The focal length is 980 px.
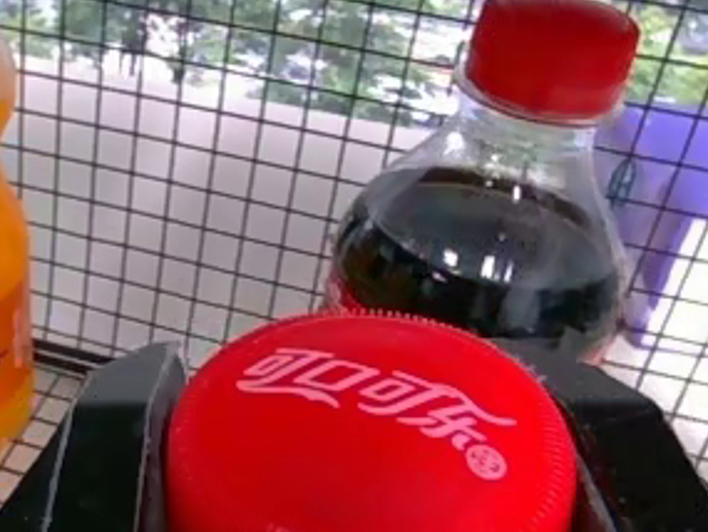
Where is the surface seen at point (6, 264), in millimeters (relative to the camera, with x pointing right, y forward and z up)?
(-101, 276, 1)

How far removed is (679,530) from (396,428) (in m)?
0.02

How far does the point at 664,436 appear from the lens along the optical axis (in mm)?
77

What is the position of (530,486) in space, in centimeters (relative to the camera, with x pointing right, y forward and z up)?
(1.2, 7.0, -1.5)

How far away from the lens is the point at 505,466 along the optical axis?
0.07m

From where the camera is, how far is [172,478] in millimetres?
69

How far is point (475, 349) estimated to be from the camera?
0.08 metres

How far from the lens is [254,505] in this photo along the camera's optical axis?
66 millimetres

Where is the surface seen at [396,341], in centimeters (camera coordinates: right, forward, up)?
(0.3, 8.2, -0.6)

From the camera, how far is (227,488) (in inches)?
2.64

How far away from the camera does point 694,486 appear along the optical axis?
7.2 cm

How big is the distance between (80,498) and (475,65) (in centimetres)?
15.6

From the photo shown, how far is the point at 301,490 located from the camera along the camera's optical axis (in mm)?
67

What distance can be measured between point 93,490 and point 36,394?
29.2 centimetres

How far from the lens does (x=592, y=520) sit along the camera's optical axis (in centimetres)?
6.9
